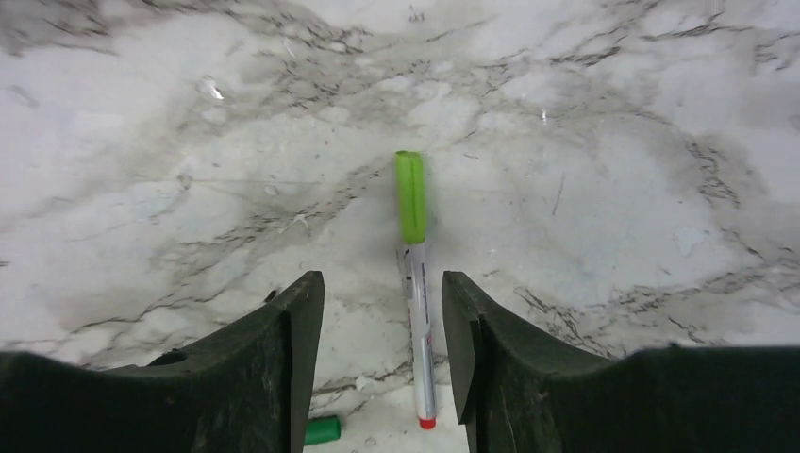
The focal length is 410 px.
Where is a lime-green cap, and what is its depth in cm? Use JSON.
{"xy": [411, 196], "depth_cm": 18.5}
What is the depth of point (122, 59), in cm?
18.1
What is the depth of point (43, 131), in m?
0.188
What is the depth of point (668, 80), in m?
0.181
